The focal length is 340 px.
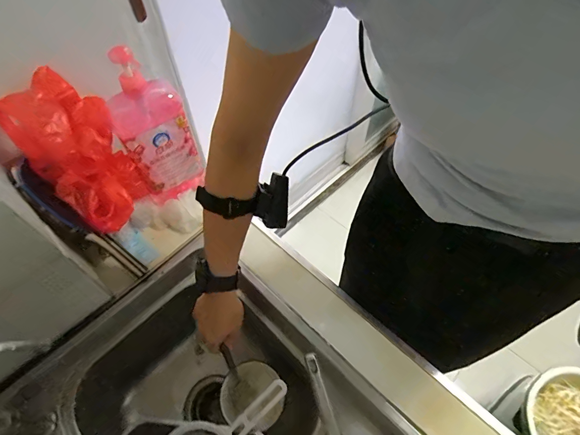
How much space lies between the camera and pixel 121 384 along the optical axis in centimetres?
55.0

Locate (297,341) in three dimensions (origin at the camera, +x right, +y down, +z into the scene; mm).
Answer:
(10, 186, 507)

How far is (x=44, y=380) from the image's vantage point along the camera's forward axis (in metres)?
0.46

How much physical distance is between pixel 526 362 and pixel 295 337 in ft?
2.27

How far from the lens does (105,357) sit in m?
0.51

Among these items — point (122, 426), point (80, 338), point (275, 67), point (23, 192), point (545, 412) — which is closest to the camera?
point (275, 67)

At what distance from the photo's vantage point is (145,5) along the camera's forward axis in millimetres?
622

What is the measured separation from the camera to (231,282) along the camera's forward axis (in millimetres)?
459

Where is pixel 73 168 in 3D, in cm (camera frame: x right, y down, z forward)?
(-32.3, -7.3, 47.7)

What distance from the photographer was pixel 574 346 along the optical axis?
82.1 cm

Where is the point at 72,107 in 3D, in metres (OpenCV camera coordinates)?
(-0.323, -0.164, 0.477)

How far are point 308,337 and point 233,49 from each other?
399 millimetres

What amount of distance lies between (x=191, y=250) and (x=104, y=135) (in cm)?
23.1

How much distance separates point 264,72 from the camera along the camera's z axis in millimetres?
325

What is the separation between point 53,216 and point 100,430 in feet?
1.17

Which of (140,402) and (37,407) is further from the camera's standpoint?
(140,402)

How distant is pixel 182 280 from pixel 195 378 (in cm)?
20.8

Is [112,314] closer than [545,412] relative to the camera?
Yes

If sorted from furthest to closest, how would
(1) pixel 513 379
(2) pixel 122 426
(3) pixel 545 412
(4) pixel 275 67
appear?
(1) pixel 513 379 → (3) pixel 545 412 → (2) pixel 122 426 → (4) pixel 275 67

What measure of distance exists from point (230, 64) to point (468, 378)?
0.98 meters

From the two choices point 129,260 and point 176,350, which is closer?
point 129,260

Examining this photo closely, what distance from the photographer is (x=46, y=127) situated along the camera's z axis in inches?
17.53

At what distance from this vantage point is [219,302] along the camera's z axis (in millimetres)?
505
